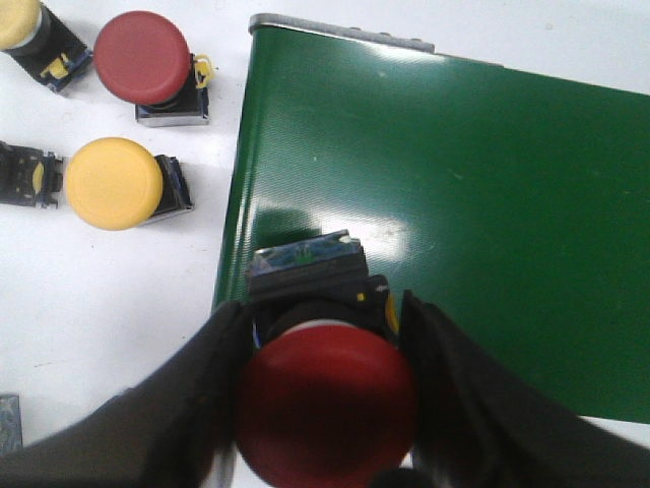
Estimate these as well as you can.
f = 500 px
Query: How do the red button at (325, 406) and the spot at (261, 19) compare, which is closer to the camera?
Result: red button at (325, 406)
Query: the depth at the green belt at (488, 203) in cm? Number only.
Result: 22.2
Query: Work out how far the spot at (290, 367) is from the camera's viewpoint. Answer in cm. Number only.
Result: 10.1
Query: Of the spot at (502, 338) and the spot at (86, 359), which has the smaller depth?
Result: spot at (502, 338)
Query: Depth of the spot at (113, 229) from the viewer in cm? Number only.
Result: 20.4
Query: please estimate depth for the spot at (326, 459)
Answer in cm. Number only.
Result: 10.0
